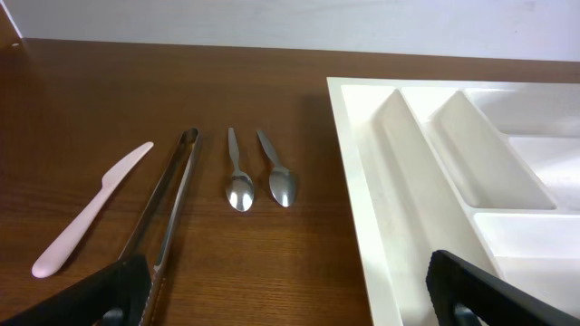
1. How far ahead of your fingertips is the pale plastic knife at x=51, y=261, counting only the way the gripper faces?
0.107 metres in the pointing direction.
2. How far must the arm move sideways so the gripper is aligned with the pale plastic knife at x=51, y=261?
Just about 0.195 metres to the left.
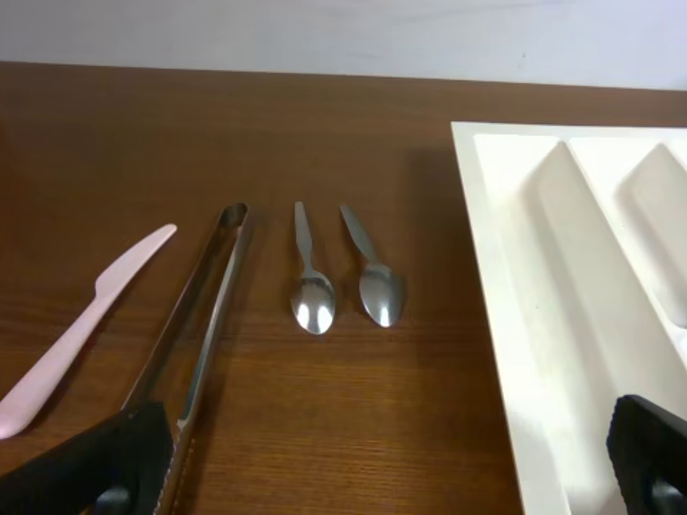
3. How far ahead of your fingertips is the pink utensil at x=15, y=412, counting only the way the gripper faces?
0.107 metres in the pointing direction.
4. How far must the arm move sideways so the gripper is aligned with the pink utensil at x=15, y=412?
Just about 0.195 metres to the left.
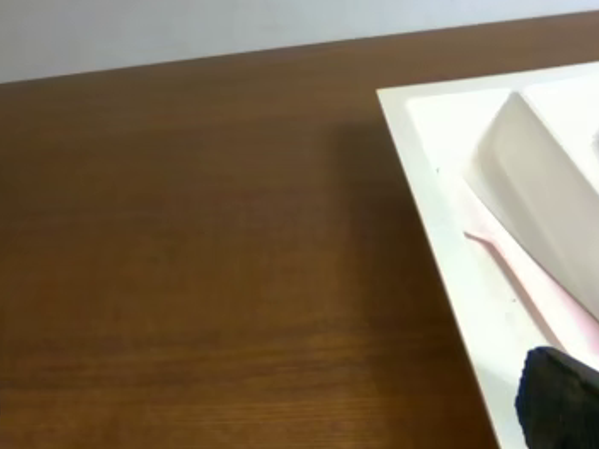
5. How far ahead of your fingertips is the pink utensil at x=579, y=335, counting only the way the gripper faces?
0.139 metres in the pointing direction.
6. How far must the arm move sideways so the gripper is aligned with the pink utensil at x=579, y=335?
Just about 0.157 metres to the right.
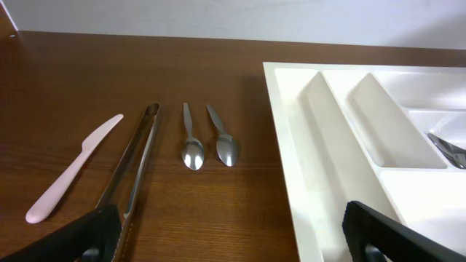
7. How far ahead of your fingertips is the pale plastic knife at x=41, y=209, counting only the way the gripper faces?
0.107 metres in the pointing direction.
8. How far must the arm move sideways so the gripper is aligned with the pale plastic knife at x=41, y=209?
Just about 0.195 metres to the left.
